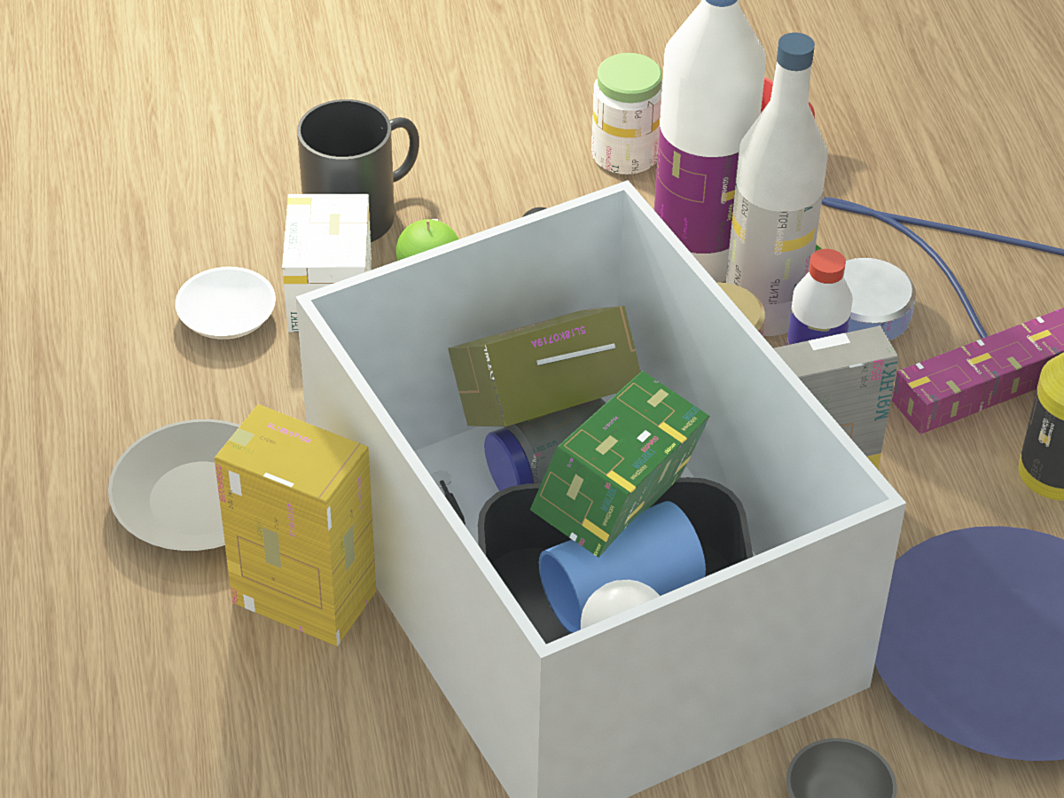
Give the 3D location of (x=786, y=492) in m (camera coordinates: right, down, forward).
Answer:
(0.200, 0.074, 1.831)

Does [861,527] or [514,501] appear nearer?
[861,527]

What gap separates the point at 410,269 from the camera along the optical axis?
6.059 feet

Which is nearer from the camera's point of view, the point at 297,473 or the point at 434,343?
the point at 297,473

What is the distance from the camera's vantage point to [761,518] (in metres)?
1.889

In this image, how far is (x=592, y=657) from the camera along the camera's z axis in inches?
63.23

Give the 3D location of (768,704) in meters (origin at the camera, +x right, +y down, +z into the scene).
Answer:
(0.180, 0.233, 1.772)

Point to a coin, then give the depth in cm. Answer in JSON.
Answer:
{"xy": [442, 476], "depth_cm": 197.7}

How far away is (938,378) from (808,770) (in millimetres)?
416

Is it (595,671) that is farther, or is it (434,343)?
(434,343)

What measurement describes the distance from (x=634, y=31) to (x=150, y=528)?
0.814 m

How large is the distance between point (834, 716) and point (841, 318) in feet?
1.200

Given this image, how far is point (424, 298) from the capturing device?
73.92 inches

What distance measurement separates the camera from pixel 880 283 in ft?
6.912

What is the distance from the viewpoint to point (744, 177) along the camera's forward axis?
199.9cm

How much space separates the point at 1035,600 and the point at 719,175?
0.466 meters

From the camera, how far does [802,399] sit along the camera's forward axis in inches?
68.84

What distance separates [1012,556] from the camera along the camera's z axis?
1.912 m
